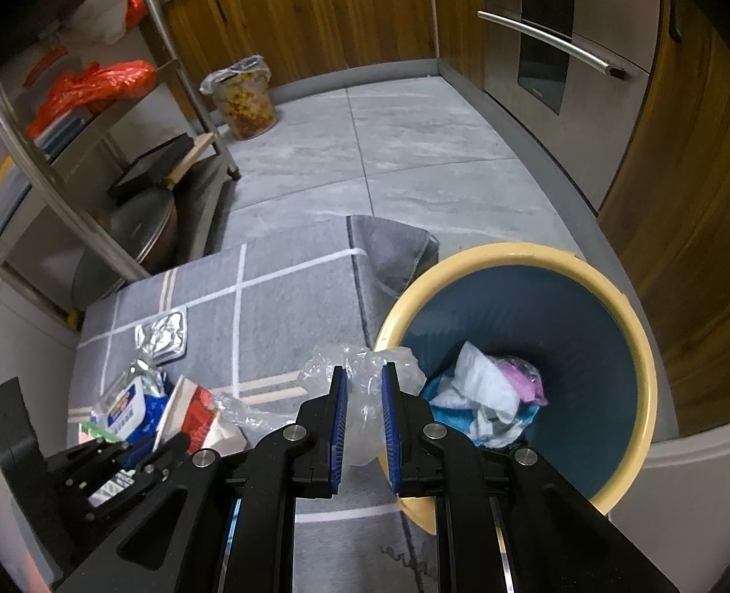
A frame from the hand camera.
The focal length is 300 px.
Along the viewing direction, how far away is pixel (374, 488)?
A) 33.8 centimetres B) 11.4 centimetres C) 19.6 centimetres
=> C) 19.6 centimetres
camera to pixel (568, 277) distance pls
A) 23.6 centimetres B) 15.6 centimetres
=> A) 23.6 centimetres
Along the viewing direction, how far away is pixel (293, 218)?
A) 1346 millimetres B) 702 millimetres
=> B) 702 millimetres
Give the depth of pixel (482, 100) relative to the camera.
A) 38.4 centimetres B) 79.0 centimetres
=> B) 79.0 centimetres
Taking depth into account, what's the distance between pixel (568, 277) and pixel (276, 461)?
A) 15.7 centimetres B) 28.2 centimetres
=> B) 28.2 centimetres
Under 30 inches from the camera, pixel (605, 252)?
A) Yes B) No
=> A) Yes
